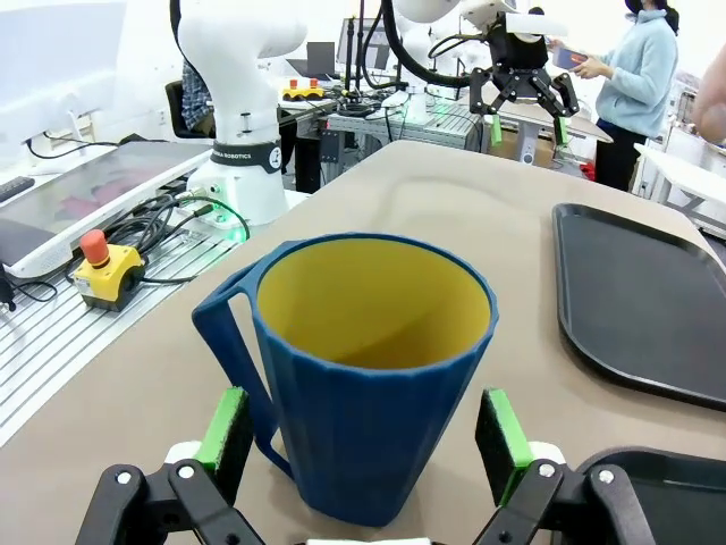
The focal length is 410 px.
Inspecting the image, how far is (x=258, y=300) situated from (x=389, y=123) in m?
1.615

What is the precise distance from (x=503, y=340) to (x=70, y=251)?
66.0 cm

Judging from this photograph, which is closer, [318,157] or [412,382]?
[412,382]

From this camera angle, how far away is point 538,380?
0.258 m

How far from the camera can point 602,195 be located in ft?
2.014

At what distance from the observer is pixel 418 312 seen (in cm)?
16.5

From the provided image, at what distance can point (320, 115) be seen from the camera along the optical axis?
5.690 feet

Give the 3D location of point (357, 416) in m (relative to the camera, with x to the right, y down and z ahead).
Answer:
(-0.002, 0.036, 0.110)

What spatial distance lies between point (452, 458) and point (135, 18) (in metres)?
3.044

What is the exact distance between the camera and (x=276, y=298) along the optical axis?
14.2 centimetres

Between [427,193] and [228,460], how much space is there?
1.567ft

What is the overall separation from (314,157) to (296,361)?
2267 mm

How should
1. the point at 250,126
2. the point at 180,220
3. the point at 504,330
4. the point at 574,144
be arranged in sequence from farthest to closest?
the point at 574,144
the point at 180,220
the point at 250,126
the point at 504,330

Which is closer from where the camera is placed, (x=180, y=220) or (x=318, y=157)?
(x=180, y=220)

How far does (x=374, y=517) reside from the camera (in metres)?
0.164

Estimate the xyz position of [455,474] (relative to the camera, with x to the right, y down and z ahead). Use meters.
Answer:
(0.049, 0.101, 0.198)

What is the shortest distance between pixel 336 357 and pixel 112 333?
42.5cm

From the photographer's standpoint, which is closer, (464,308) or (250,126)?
(464,308)

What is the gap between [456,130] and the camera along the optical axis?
1617mm

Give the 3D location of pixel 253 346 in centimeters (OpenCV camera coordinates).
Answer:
(-7.5, 4.3, 27.1)

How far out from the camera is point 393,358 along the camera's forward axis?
0.597ft

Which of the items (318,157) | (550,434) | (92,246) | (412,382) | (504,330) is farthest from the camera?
(318,157)

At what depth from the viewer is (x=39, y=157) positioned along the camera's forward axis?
0.838 meters
